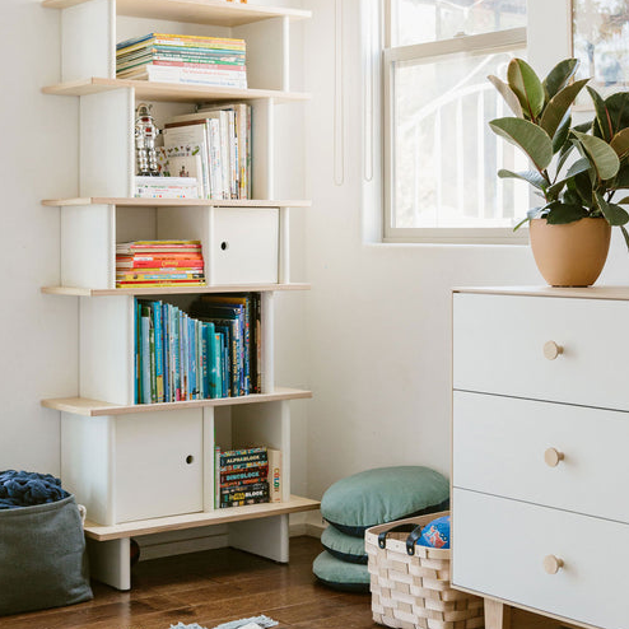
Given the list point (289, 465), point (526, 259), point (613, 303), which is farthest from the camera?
point (289, 465)

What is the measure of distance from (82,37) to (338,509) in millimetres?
1541

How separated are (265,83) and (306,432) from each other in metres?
1.19

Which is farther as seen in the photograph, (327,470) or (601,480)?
(327,470)

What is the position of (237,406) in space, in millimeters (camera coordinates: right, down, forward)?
(-251, 300, 3805)

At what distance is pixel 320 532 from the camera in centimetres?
390

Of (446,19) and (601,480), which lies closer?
(601,480)

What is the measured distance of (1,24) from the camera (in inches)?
132

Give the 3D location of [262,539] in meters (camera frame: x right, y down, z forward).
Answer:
(-0.16, 0.70, 3.68)

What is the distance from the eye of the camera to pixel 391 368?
3.66 metres

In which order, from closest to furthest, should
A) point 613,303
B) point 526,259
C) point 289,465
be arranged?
point 613,303, point 526,259, point 289,465

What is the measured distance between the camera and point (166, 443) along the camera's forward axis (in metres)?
3.37

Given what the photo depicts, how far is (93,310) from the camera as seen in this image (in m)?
3.46

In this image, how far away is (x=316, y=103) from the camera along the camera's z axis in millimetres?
3935

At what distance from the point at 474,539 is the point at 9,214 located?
1640 mm

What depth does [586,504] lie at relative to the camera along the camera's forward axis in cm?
244

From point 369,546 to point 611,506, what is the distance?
79 cm

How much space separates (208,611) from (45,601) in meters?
0.43

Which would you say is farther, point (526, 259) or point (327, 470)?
point (327, 470)

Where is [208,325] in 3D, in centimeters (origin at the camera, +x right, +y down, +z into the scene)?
(-31, 3, 345)

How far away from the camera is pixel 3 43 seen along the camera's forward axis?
11.0 ft

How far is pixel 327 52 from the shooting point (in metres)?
3.89

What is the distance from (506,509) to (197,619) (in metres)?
0.89
